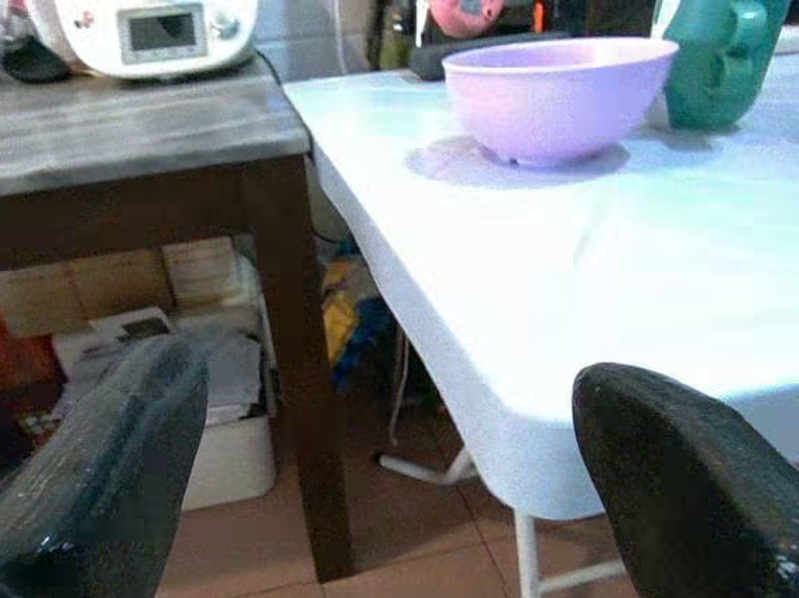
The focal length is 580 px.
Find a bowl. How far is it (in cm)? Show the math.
Location: (549, 102)
Edges: (456, 111), (658, 93)
Size in pixels = √((658 - 456)² + (111 - 93)²) = 203 px
Physical size ≈ 12.1 cm
Depth = focal length · physical size / size in pixels = 580 · 12.1 / 203 = 34.6 cm
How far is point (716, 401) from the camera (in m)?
0.080
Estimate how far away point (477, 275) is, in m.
0.264
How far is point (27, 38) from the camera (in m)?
0.927
